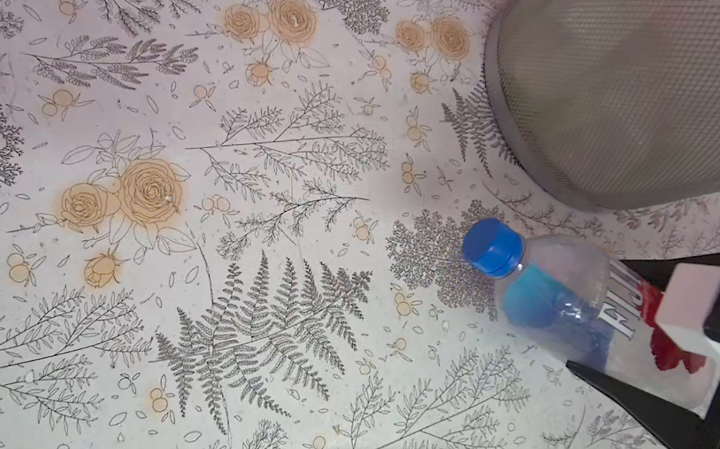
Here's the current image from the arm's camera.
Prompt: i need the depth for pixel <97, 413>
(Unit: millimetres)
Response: 261 millimetres

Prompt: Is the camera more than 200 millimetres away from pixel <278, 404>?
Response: yes

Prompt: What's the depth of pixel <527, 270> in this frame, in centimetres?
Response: 32 centimetres

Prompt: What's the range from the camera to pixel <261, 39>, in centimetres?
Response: 36 centimetres

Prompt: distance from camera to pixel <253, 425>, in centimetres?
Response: 30 centimetres

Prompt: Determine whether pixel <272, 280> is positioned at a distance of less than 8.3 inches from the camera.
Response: no

